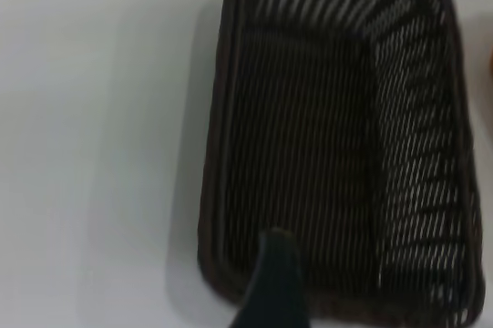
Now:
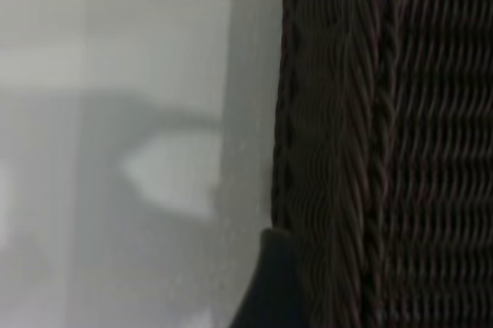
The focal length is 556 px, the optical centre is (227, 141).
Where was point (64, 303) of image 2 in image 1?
[96, 206]
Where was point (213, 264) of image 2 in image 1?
[184, 196]
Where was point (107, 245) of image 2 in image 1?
[123, 178]
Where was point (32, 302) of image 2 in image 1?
[79, 203]
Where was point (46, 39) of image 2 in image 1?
[101, 76]
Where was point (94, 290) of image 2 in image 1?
[114, 201]
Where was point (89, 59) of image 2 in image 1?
[122, 86]
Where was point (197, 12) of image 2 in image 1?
[182, 67]
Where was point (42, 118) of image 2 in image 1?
[94, 112]
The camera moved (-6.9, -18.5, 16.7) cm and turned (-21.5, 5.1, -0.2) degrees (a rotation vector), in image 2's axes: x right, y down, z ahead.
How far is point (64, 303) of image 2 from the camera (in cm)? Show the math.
In image 1: (96, 206)
Lens distortion: small
With the camera's turn undone = (96, 206) rotated by (21.5, -5.1, 0.2) degrees = (38, -8)
Disparity in y = -8 - 303 = -311 px
Pixels from centre = -8 - 141 = -149 px
Depth = (focal length * move down - pixels from centre * move ahead) / disparity = (556 * (-18.5) - (-149) * 16.7) / (-311) = (-10286 - (-2488.3)) / (-311) = -7797.7 / (-311) = 25.1 cm
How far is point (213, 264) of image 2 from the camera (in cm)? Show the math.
In image 1: (184, 196)
Lens distortion: small
With the camera's turn undone = (184, 196) rotated by (21.5, -5.1, 0.2) degrees = (131, -18)
Disparity in y = -18 - 264 = -282 px
Pixels from centre = -18 - 141 = -159 px
Depth = (focal length * move down - pixels from centre * move ahead) / disparity = (556 * (-18.5) - (-159) * 16.7) / (-282) = (-10286 - (-2655.3)) / (-282) = -7630.7 / (-282) = 27.1 cm
